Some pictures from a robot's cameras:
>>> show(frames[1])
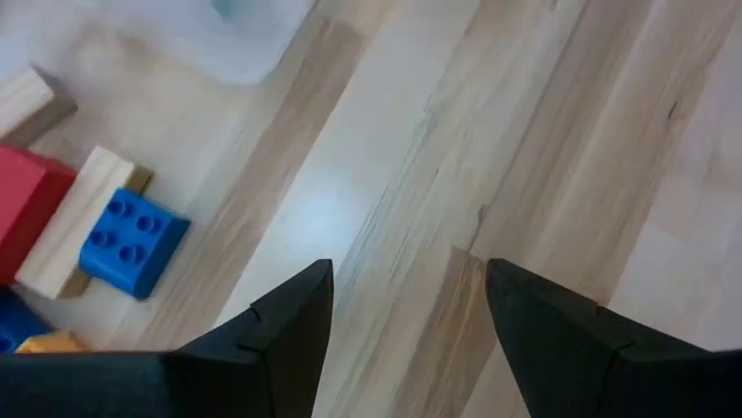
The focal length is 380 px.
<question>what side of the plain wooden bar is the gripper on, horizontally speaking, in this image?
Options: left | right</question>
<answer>right</answer>
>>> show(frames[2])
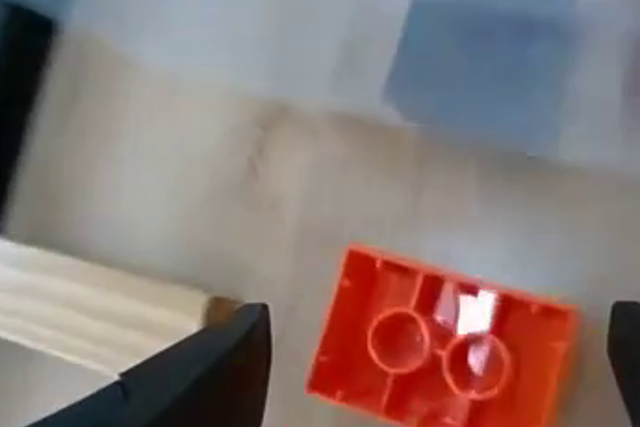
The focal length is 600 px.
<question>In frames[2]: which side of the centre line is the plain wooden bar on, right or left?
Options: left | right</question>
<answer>left</answer>
